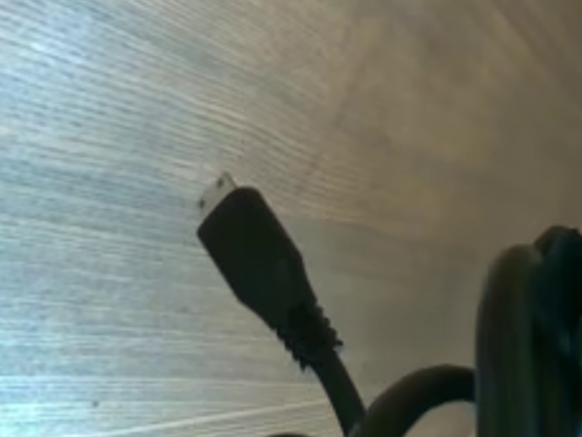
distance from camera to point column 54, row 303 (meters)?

0.314

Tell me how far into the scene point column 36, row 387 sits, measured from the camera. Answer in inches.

12.9

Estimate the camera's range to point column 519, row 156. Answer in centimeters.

58.0

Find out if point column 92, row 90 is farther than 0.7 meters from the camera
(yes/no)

no

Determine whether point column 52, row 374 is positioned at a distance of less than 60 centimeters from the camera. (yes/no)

yes

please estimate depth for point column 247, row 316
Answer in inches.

16.4

